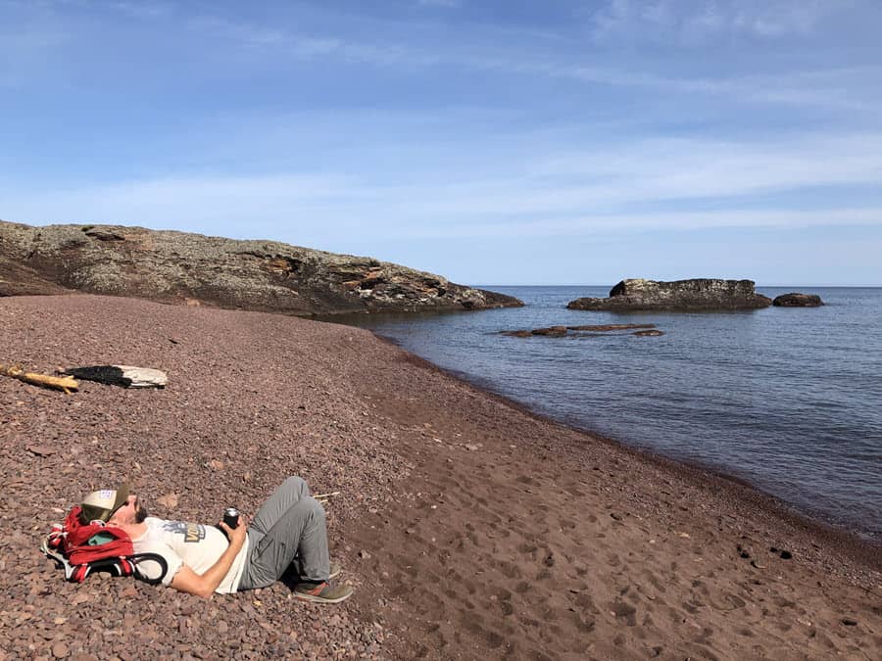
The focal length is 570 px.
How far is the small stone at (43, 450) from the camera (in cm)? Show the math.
Opposite edges: (27, 449), (56, 453)
True size ≈ 31.3 cm
Apparent size = √((56 − 27)² + (453 − 449)²) = 29 px
Distance = focal length × true size ÷ apparent size = 570 × 31.3 ÷ 29 = 615.2 cm
